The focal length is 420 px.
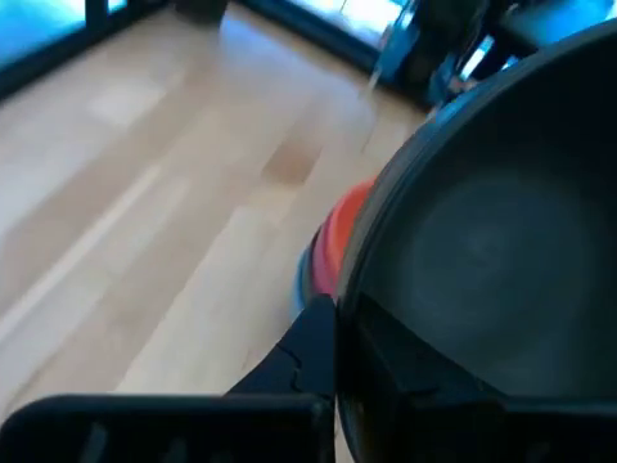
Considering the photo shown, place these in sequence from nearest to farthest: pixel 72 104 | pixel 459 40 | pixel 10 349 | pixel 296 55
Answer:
pixel 10 349, pixel 72 104, pixel 459 40, pixel 296 55

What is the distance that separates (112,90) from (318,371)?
487mm

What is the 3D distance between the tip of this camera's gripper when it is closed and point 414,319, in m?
0.036

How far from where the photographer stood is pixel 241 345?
34.3 cm

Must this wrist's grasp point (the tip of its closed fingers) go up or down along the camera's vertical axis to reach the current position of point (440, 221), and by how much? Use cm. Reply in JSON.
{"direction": "up", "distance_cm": 2.3}

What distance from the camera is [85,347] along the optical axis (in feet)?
0.973

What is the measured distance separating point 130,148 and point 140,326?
19.5 cm

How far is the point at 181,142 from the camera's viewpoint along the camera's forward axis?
1.483 feet

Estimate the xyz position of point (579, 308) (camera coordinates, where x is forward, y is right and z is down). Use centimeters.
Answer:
(14.6, 9.4, 2.7)

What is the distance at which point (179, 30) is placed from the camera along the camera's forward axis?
575 mm

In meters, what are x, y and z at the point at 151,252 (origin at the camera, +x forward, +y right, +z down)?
(0.361, -0.139, 0.019)

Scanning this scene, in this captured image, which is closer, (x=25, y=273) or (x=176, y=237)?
(x=25, y=273)

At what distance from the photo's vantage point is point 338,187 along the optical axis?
0.505 meters

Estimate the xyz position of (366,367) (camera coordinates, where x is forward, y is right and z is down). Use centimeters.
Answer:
(7.5, 1.1, 2.5)

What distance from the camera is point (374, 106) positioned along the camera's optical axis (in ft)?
2.122

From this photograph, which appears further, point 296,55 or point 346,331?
point 296,55

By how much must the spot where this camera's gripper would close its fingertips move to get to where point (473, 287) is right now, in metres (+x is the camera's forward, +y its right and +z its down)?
(0.029, 0.048, -0.002)

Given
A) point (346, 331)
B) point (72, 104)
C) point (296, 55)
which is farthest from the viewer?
point (296, 55)

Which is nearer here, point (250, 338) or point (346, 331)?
point (346, 331)

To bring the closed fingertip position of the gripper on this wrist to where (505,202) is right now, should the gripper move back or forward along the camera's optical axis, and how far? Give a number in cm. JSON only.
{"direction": "forward", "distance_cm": 2.4}

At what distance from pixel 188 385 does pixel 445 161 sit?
0.266m

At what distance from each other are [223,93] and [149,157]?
0.155 m

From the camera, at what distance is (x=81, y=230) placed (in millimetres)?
349

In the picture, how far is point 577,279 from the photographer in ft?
0.474

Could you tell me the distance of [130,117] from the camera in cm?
44.6

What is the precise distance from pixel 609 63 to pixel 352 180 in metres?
0.416

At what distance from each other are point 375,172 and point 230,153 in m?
0.193
